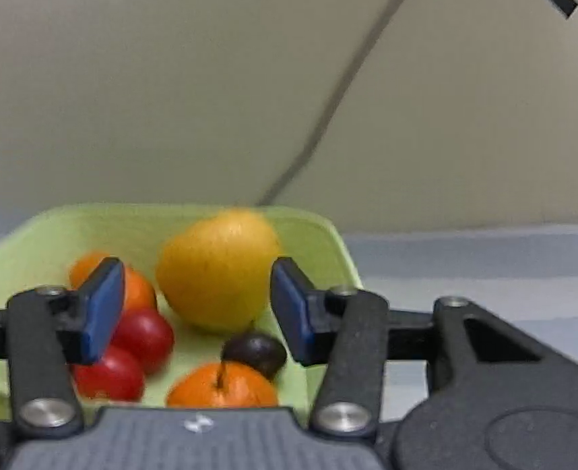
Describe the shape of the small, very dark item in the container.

It is a rounded oval.

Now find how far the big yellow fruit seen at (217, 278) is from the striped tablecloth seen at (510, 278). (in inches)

8.4 inches

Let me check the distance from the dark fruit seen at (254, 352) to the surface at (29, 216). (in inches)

12.0 inches

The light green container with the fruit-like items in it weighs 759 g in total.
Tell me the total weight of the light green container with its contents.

759 g

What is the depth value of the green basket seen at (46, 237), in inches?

10.4 inches

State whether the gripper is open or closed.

The gripper is open, with a wide gap between its two fingers.

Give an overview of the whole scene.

A black gripper with blue finger pads is in front of a light green container holding round orange, red and dark fruit-like items and a larger yellow-orange one. The container sits on a surface with pale grey-blue and whitish stripes. Behind it is a plain beige backdrop with a dark cord-like line running diagonally across it.

